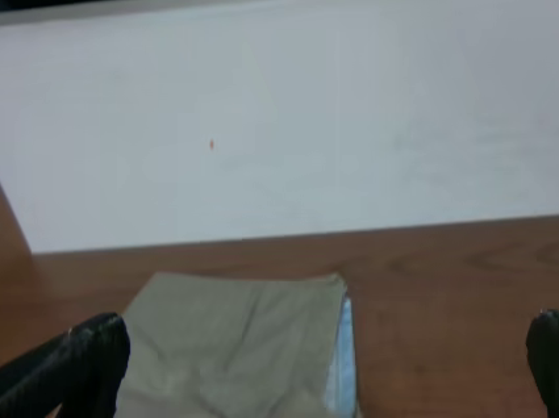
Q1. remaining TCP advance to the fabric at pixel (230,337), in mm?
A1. approximately 277 millimetres

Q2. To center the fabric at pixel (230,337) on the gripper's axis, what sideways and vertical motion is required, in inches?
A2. 4.3 inches left, 11.4 inches down

